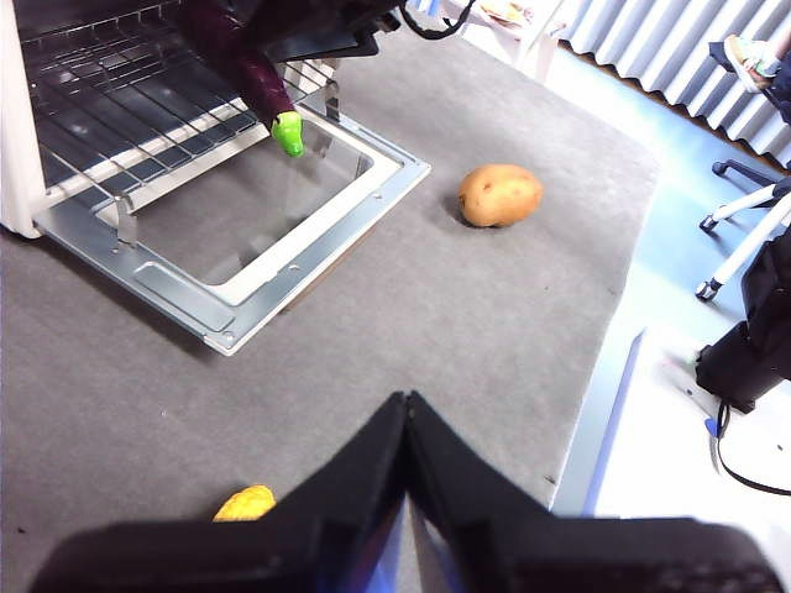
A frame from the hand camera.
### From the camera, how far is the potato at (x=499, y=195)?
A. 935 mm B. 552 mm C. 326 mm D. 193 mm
B.

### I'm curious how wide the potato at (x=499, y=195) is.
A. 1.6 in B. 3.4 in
B.

